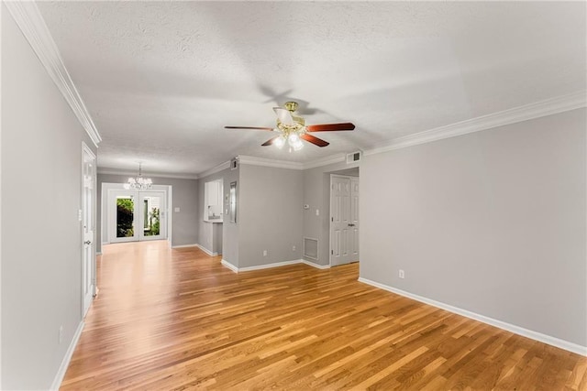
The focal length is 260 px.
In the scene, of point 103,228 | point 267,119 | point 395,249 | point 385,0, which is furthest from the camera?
point 103,228

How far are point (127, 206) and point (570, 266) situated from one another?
37.2ft

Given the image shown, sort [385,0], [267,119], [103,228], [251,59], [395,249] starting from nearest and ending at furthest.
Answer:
[385,0]
[251,59]
[267,119]
[395,249]
[103,228]

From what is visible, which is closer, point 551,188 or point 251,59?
point 251,59

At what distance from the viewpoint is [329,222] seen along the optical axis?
19.2 feet

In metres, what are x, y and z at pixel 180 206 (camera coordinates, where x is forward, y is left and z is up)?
(8.62, 3.74, -0.36)

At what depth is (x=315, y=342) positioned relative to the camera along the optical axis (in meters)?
2.67

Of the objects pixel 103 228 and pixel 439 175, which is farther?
pixel 103 228

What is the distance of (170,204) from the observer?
8758 millimetres

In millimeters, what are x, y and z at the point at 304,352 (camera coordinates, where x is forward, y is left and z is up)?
(2492, -110, -1507)

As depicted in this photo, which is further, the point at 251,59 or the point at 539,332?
the point at 539,332

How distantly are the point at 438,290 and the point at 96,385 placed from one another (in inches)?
153

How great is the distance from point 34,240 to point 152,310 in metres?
2.26

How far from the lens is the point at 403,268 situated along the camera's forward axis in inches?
161

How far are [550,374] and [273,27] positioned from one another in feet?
11.4

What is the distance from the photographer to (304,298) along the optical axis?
3.96 metres

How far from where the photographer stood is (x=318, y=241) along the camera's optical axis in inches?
231

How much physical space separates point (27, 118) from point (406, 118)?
339 cm

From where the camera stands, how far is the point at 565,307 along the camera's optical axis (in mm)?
2594

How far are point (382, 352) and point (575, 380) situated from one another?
4.91 feet

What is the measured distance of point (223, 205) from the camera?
6.43m

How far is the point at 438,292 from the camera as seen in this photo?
143 inches

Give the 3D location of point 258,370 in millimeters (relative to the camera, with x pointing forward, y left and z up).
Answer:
(2225, 301, -1494)
